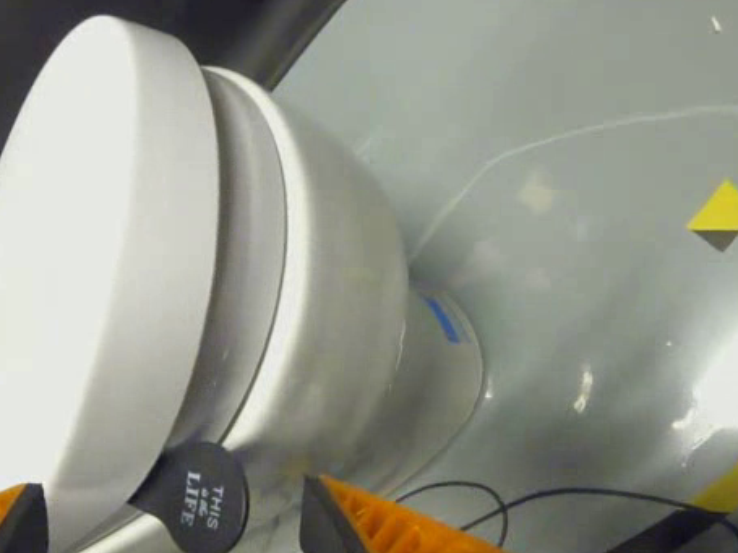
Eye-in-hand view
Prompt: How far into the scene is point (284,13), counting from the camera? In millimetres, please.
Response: 1018 mm

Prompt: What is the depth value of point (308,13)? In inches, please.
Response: 41.5 in

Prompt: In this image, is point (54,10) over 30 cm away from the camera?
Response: Yes

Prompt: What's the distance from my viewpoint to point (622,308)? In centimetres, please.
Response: 49.3 cm

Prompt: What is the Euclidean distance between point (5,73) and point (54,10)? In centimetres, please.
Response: 15.7 cm

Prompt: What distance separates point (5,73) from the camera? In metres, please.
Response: 0.663 m

